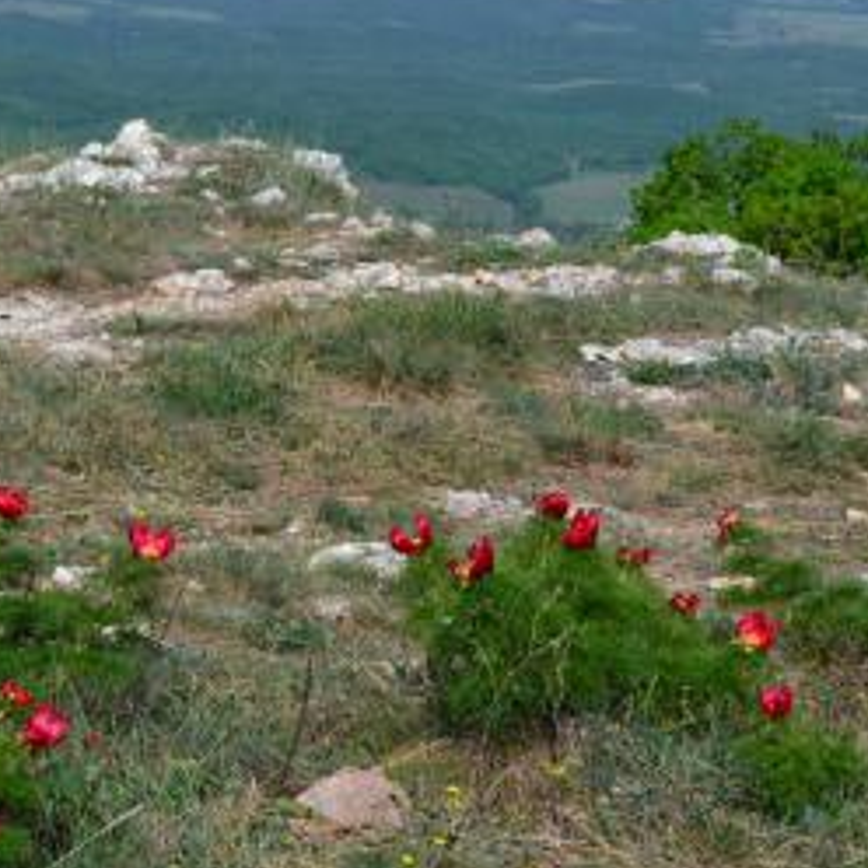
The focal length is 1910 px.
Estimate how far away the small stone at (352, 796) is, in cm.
462.5
